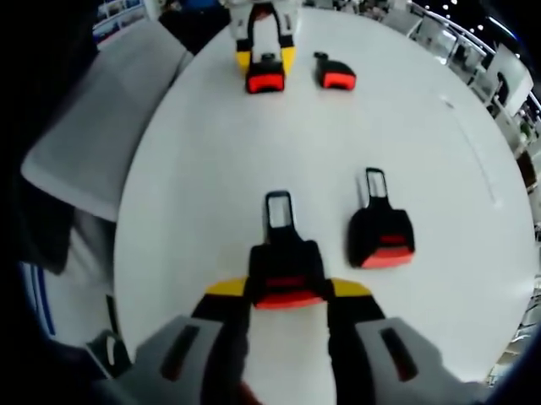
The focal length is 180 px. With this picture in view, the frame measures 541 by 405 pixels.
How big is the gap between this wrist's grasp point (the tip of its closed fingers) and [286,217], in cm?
5.7

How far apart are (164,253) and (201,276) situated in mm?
45

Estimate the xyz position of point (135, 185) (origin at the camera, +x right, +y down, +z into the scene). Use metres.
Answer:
(-0.175, -0.024, 0.168)

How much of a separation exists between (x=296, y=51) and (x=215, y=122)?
26.4 cm

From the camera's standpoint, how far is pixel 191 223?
0.150 metres

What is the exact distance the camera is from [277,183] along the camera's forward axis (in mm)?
161

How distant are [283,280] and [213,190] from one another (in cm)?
10.4

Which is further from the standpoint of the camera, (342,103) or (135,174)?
(342,103)

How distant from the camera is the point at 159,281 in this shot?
0.130 meters

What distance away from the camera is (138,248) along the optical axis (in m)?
0.141

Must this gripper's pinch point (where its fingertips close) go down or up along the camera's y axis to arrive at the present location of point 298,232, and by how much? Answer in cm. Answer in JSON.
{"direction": "up", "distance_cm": 3.9}

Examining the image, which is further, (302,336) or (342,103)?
(342,103)

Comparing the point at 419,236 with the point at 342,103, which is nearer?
the point at 419,236

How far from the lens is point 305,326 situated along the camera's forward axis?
0.117 metres

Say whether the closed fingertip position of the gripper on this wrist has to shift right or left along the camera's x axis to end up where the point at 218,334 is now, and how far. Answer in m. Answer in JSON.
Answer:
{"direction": "left", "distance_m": 0.028}

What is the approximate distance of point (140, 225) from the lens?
0.490ft

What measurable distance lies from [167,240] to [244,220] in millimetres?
79

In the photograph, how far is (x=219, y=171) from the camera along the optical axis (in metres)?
0.167

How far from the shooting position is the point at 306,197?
0.511ft

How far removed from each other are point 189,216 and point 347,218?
5.60 inches

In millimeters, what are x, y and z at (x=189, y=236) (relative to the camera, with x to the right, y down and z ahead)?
(-80, 29, 145)

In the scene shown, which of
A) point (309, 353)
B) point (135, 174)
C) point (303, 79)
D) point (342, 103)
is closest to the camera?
point (309, 353)

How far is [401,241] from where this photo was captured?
11.3 centimetres

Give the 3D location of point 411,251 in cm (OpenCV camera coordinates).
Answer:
(10.6, 3.7, 11.0)

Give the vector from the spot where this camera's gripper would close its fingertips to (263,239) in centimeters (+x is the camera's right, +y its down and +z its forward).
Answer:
(-1.6, -3.4, 1.8)

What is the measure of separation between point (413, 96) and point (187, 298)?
0.467 meters

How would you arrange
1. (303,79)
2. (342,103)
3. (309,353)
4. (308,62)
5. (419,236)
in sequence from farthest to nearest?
(308,62) > (303,79) > (342,103) > (419,236) > (309,353)
